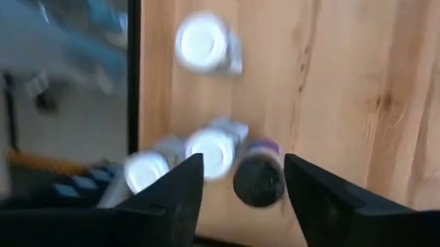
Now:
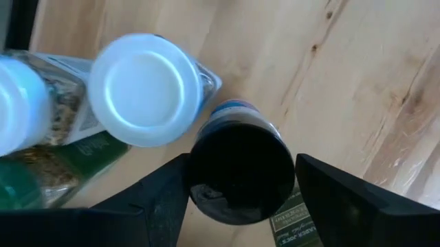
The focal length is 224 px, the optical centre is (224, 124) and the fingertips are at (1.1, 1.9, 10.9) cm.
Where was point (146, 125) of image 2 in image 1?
[212, 172]
